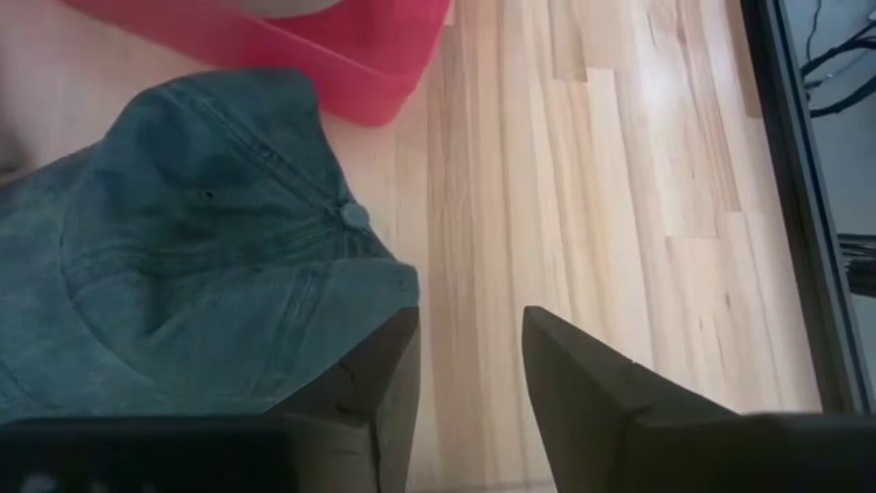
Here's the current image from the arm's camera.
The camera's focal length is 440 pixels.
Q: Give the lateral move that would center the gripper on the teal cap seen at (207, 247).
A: 11.7 centimetres left
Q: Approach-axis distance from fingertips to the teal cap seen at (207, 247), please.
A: about 9.5 centimetres
